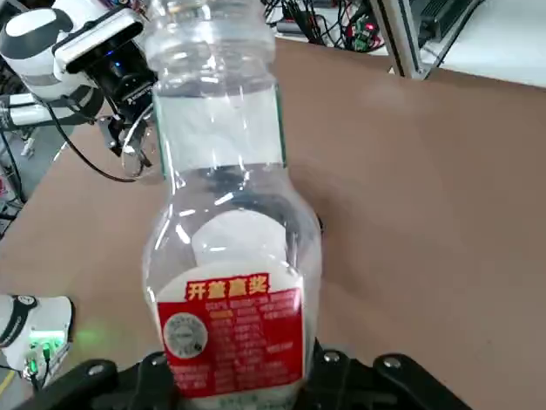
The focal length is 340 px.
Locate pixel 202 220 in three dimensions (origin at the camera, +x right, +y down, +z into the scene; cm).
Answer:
(-2.0, 0.4, 9.4)

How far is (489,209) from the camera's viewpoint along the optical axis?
1.661 feet

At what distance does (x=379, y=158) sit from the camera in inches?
24.73

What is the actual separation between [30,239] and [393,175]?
1262 millimetres

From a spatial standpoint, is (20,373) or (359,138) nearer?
(359,138)

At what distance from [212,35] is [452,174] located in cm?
55.2

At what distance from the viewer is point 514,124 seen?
0.53 meters

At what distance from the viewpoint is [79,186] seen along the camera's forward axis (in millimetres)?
1163

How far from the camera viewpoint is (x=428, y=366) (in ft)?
1.57

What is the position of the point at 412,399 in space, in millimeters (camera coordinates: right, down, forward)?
(35, 48, 83)

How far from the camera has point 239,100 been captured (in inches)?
3.82

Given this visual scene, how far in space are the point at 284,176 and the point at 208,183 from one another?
0.078 ft

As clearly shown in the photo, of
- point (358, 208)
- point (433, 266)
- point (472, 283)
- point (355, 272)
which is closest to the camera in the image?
point (472, 283)

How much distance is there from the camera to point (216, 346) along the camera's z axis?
87mm

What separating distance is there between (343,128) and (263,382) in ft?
2.14

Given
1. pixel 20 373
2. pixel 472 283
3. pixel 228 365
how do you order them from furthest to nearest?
pixel 20 373
pixel 472 283
pixel 228 365

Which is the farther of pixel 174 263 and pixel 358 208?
pixel 358 208

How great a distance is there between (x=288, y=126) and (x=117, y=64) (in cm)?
44.8

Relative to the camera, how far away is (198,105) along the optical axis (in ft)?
0.32

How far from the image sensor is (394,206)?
58.2cm

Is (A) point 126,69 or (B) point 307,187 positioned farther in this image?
(B) point 307,187

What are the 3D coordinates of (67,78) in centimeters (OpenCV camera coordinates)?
(-23.7, -14.6, 38.5)

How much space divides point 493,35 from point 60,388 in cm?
76.9
